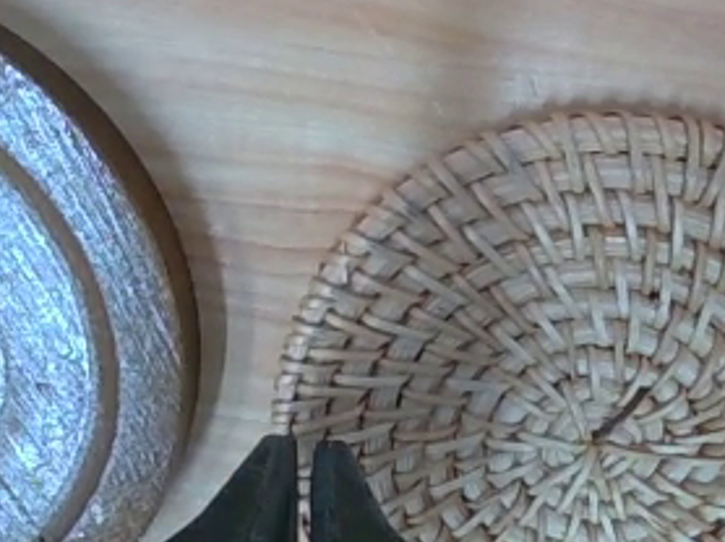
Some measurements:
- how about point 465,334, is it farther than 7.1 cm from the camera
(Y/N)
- Y
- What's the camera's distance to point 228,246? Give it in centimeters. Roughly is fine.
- The camera is 15 cm from point 228,246.
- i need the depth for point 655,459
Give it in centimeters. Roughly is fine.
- Point 655,459 sits about 15 cm away.
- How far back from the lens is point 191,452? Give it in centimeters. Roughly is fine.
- Point 191,452 sits about 16 cm away.
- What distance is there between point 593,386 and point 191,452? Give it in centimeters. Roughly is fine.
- Looks like 6 cm.
